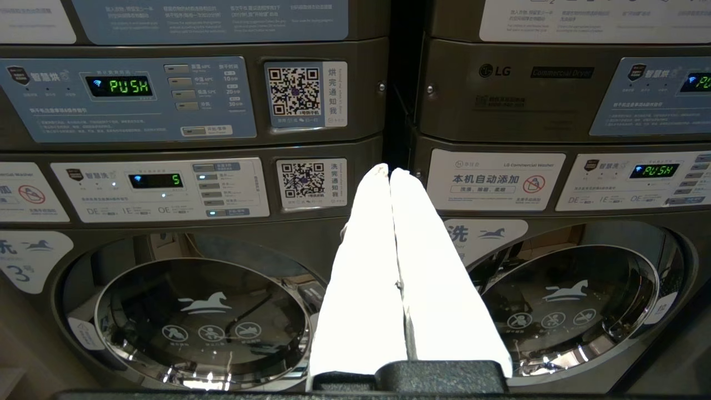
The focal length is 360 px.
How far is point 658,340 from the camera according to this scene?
0.931 metres

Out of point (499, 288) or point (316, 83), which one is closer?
point (316, 83)

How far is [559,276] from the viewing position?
2.376 ft

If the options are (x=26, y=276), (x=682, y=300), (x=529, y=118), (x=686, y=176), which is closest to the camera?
(x=529, y=118)

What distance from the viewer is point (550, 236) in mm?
643

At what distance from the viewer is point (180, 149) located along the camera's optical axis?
0.491 metres

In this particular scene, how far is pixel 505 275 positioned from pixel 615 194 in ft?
0.765

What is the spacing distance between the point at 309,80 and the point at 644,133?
0.471 meters

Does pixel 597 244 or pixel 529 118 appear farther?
pixel 597 244

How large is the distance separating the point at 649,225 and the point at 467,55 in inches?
18.87

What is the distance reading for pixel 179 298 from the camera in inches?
27.79

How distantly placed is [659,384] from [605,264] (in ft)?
1.957

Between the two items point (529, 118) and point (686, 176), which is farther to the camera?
point (686, 176)

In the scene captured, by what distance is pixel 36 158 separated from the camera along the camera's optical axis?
491 millimetres

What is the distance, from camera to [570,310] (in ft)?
2.598

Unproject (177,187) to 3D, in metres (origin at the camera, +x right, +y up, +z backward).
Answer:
(-0.259, 0.020, -0.522)

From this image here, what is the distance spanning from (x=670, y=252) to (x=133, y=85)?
93.8cm

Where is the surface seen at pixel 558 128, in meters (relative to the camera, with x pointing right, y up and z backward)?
(0.277, 0.102, -0.503)

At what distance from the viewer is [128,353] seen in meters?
0.795

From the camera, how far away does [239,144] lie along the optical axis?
0.490 m

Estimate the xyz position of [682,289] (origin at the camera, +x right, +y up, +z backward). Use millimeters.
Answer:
(696, -188, -777)

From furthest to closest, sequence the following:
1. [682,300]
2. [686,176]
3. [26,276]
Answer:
[682,300] > [26,276] > [686,176]

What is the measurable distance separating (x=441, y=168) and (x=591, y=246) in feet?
1.160
